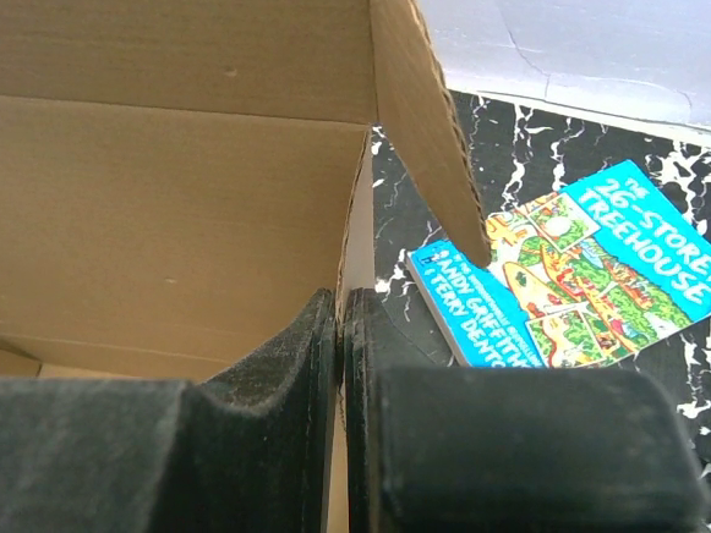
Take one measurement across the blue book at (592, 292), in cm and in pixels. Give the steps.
Physical size: about 13.0 cm
Edge pixels: (546, 194), (622, 357)
Size in the image = sqrt((622 - 546)^2 + (357 - 194)^2) = 180 px
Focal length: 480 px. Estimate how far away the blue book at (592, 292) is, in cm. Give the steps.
Depth = focal length * physical size / size in the image = 480 * 13.0 / 180 = 34.7 cm
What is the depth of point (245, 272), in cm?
19.9
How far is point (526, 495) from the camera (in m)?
0.030
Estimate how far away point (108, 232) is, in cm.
18.8
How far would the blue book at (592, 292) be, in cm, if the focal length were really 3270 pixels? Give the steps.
Depth = focal length * physical size / size in the image = 3270 * 13.0 / 180 = 236.2 cm
